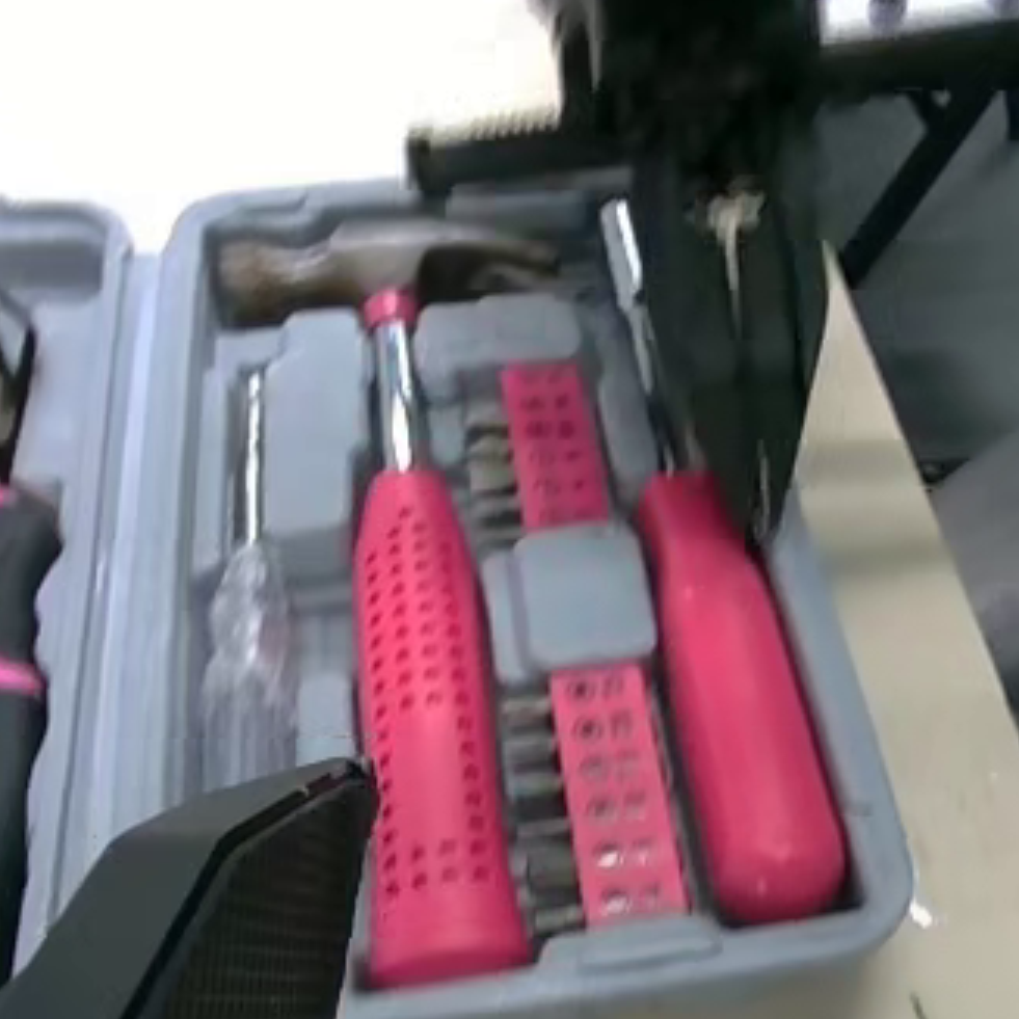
distance from the hammer to the pink-handled screwdriver = 5 cm
gripper opening for the pink-handled screwdriver = 2 cm
the hammer depth estimate = 20 cm
